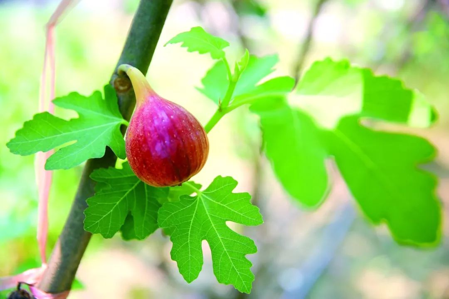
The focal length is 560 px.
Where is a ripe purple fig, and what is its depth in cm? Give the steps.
Pixel: (162, 137)
Endpoints: (127, 64), (182, 182)
Span in the image = √((182 - 127)² + (182 - 64)²) = 130 px
True span ≈ 5.7 cm
Distance = focal length × true span / span in the image = 560 × 5.7 / 130 = 24.6 cm
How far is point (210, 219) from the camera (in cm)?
26.7
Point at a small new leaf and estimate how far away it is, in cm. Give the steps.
Pixel: (74, 129)
Endpoints: (9, 149), (122, 118)
Span in the image = √((122 - 9)² + (149 - 118)²) = 117 px
True span ≈ 5.6 cm
Distance = focal length × true span / span in the image = 560 × 5.6 / 117 = 26.8 cm
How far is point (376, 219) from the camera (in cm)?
33.2
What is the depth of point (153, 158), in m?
0.24
